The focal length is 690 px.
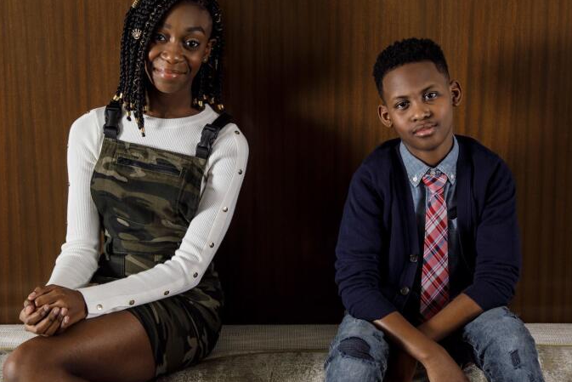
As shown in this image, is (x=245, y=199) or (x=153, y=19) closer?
(x=153, y=19)

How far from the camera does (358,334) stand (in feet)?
4.94

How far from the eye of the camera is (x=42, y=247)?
80.6 inches

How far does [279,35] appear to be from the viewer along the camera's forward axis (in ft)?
6.36

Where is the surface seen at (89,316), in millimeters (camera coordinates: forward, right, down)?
(1533, -433, 276)

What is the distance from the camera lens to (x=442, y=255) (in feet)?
5.40

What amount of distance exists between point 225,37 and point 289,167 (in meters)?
0.40

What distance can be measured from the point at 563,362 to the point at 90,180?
4.06 feet

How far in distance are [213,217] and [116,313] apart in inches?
12.9

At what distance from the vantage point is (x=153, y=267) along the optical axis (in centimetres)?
169

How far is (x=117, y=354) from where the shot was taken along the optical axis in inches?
58.9

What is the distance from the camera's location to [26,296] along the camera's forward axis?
2065mm

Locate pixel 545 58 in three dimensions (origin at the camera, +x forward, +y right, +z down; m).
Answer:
(1.92, 0.72, -0.37)

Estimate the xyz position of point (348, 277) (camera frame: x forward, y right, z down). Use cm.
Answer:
(161, 15, 20)

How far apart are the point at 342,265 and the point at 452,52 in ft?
2.32

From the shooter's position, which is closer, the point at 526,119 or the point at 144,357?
the point at 144,357

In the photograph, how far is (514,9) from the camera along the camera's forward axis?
1900mm

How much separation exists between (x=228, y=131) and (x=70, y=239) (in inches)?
18.8

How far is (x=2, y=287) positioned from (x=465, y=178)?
1.37 metres

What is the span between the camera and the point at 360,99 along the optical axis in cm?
196

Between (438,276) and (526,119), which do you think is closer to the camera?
(438,276)
